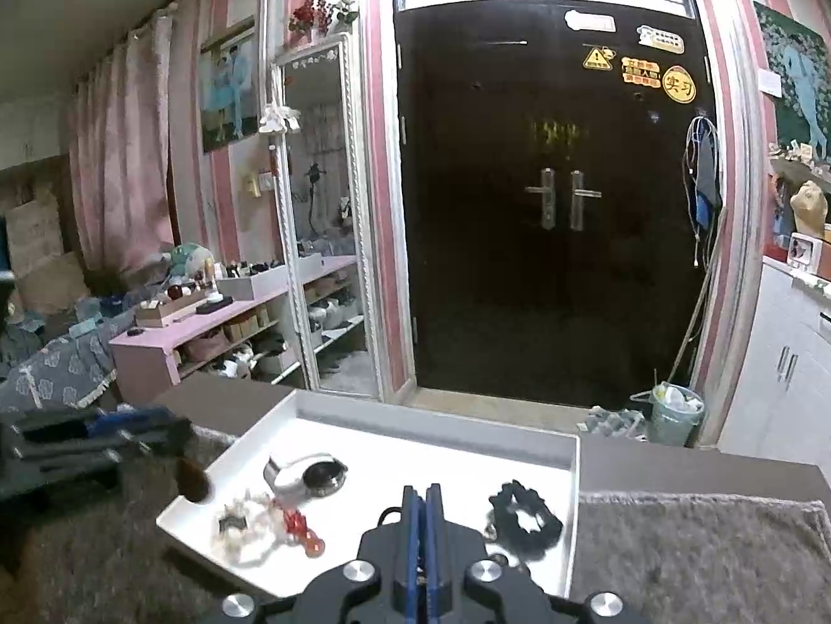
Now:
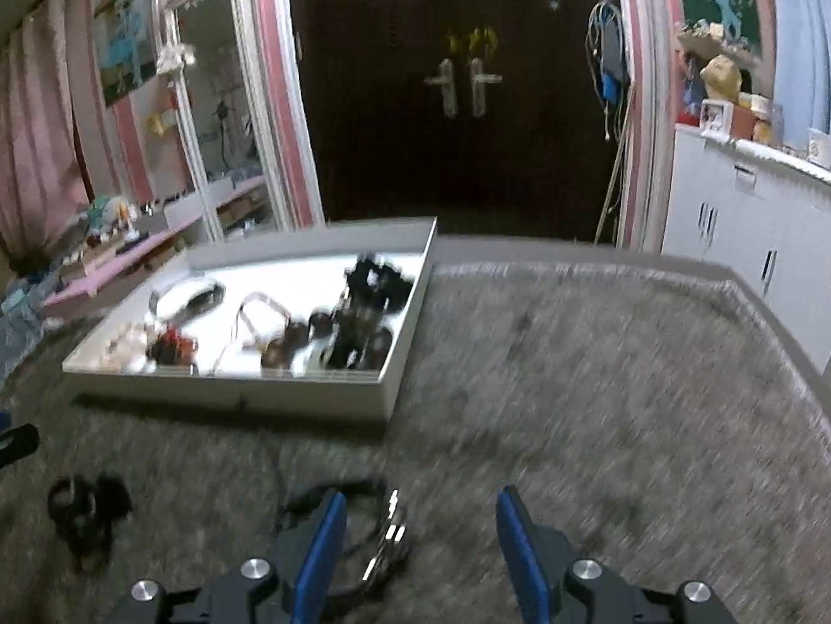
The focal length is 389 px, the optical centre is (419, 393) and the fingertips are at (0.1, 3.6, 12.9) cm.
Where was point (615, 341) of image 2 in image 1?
[723, 596]
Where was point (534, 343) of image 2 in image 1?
[660, 604]
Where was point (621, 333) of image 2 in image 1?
[728, 585]
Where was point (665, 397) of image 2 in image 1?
out of view
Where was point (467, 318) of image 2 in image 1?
[604, 568]
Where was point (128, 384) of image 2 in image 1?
[246, 585]
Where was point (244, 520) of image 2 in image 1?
out of view
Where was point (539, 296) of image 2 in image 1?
[666, 541]
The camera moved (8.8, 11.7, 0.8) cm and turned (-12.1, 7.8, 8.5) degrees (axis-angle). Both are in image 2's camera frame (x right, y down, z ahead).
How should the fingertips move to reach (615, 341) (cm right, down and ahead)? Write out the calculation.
Same point in image 1: (723, 596)
Lens distortion: too large to triangulate
Estimated depth ≈ 25.8 cm
Right of the camera ≈ 14.4 cm
Down from the camera ≈ -3.8 cm
Offset = (right, down, depth) - fingertips = (14.4, -3.8, 25.8) - (0.1, 3.6, 12.9) = (14.3, -7.4, 12.9) cm
Would the fingertips close on that exact spot? no
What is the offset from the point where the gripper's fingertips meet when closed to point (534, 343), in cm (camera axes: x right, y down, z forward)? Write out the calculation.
Same point in image 1: (660, 604)
Lens distortion: too large to triangulate
Estimated depth ≈ 26.4 cm
Right of the camera ≈ 8.1 cm
Down from the camera ≈ -3.5 cm
Offset = (right, down, depth) - fingertips = (8.1, -3.5, 26.4) - (0.1, 3.6, 12.9) = (8.0, -7.1, 13.5) cm
Would the fingertips close on that exact spot? no
